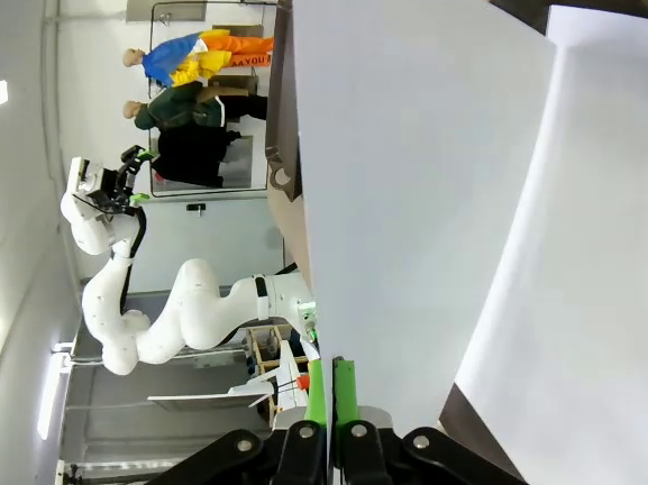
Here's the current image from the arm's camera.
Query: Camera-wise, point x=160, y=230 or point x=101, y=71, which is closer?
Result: point x=101, y=71
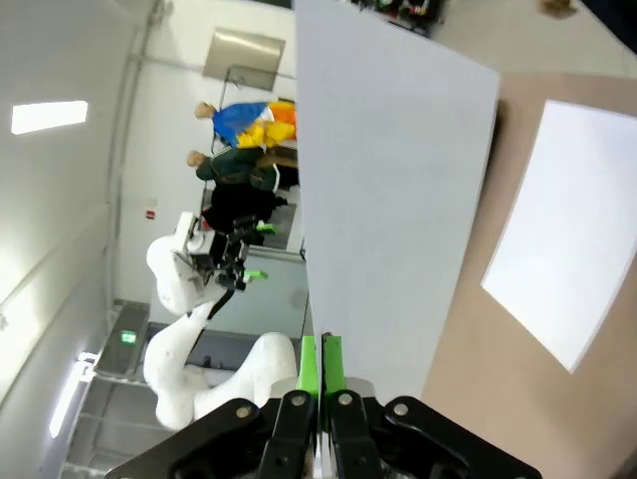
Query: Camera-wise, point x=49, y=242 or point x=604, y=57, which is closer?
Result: point x=604, y=57
